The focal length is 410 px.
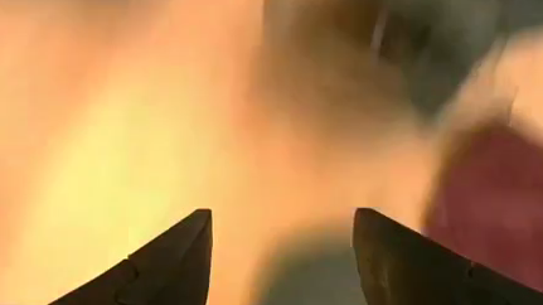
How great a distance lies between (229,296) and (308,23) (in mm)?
242

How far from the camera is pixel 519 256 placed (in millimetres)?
334

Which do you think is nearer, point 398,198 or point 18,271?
point 18,271

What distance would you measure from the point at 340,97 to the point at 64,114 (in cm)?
23.1

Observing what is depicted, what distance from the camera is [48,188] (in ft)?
0.92

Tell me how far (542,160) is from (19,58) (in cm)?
41.6

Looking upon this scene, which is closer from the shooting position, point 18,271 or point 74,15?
point 18,271

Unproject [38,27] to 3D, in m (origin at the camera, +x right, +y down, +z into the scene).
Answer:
(-0.188, -0.101, 0.312)

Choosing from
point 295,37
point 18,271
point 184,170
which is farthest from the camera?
point 295,37

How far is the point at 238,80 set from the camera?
34.9 cm

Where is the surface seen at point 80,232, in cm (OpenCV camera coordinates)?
(-13.6, 5.7, 27.6)

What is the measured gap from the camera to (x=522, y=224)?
335 mm

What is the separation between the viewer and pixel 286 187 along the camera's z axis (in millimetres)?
330

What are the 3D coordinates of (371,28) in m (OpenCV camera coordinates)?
(0.084, -0.106, 0.359)

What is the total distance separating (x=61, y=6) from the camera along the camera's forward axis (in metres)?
0.32

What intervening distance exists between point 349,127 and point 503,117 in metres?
0.16

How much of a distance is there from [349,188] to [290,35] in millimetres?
147

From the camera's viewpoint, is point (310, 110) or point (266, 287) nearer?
point (266, 287)

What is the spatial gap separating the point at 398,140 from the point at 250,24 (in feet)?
0.55

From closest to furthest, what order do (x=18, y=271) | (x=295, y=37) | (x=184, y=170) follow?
1. (x=18, y=271)
2. (x=184, y=170)
3. (x=295, y=37)

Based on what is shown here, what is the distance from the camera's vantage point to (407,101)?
37.2 cm

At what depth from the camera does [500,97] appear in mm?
421

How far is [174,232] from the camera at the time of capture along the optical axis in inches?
3.40
